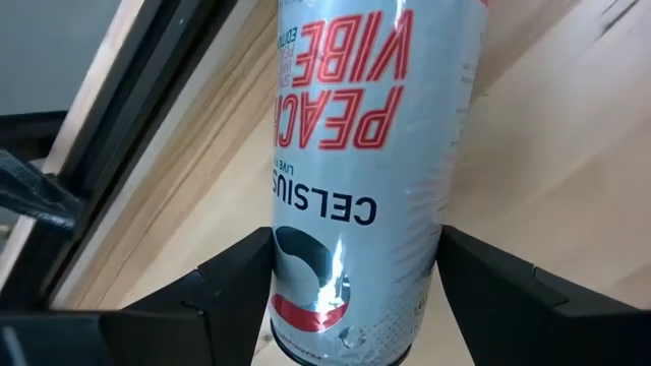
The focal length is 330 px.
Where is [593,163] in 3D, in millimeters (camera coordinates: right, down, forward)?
(81, -7, 100)

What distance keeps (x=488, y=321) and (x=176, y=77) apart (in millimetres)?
130

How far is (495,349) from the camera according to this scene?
0.07 meters

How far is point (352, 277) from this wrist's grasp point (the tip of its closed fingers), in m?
0.03

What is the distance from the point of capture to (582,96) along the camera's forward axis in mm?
95

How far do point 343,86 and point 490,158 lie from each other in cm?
6.0

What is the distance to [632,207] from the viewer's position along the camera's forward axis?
0.10 m

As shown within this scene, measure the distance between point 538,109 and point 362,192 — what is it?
0.06 meters

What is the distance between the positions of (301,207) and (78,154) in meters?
0.12

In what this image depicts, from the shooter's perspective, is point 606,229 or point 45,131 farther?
point 45,131

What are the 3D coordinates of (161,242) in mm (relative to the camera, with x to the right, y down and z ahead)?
(-78, 27, 154)

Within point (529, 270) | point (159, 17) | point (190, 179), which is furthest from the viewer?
point (190, 179)

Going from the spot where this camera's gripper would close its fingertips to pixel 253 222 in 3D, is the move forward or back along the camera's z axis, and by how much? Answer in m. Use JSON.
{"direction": "forward", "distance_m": 0.029}

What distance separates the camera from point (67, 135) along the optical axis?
0.14 meters

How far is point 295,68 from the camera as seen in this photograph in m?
0.08

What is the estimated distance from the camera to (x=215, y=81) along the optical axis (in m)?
0.12

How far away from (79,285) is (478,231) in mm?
203

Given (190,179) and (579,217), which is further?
(190,179)

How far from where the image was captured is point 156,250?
156 millimetres

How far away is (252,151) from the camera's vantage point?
0.418ft

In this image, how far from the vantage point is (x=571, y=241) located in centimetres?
10.9

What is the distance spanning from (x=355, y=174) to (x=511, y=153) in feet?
0.19

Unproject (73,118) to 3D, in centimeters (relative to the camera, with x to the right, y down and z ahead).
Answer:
(-10.7, -2.8, 13.7)

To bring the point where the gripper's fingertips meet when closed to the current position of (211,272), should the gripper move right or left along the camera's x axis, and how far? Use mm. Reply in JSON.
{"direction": "left", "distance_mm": 36}

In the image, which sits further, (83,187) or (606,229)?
(83,187)

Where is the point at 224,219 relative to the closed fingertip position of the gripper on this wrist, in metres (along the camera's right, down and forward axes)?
(-0.054, -0.005, 0.032)

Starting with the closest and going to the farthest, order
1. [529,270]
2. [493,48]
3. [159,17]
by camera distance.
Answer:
[529,270] → [493,48] → [159,17]
